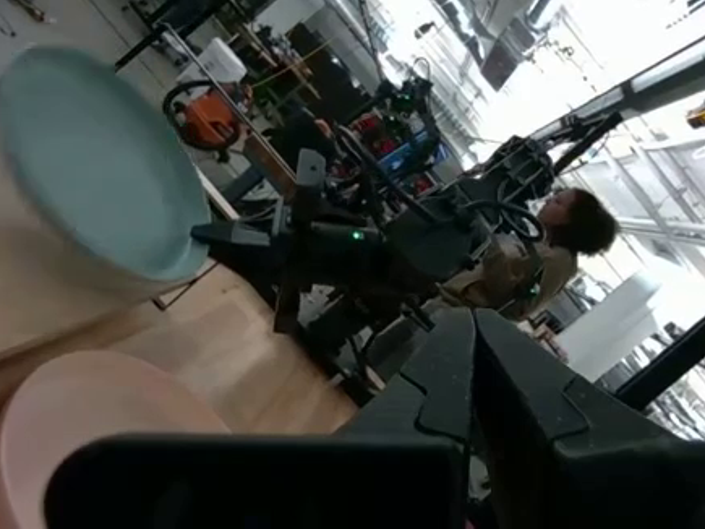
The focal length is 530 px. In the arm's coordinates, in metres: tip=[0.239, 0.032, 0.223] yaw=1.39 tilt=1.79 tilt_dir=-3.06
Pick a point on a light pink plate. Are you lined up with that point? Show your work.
Light pink plate: at (96, 393)
Where the gripper would land, going straight down: below the image
Error right in the image ≈ -0.094 m
Error up in the image ≈ 0.256 m
Image right, in the arm's axes = (cos(yaw), sin(yaw)) = (cos(1.39), sin(1.39)) = (0.180, 0.984)
Image up, in the arm's axes = (-sin(yaw), cos(yaw)) = (-0.984, 0.180)
Move = error right × image right + error up × image up = -0.094 × (0.180, 0.984) + 0.256 × (-0.984, 0.180) = (-0.269, -0.046) m
New position = tip + move = (0.239, 0.032) + (-0.269, -0.046) = (-0.030, -0.014) m
Distance to move = √((-0.269)² + (-0.046)²) = 0.273 m
Lined up (within 0.02 m)? 0.273 ≥ 0.02, so no
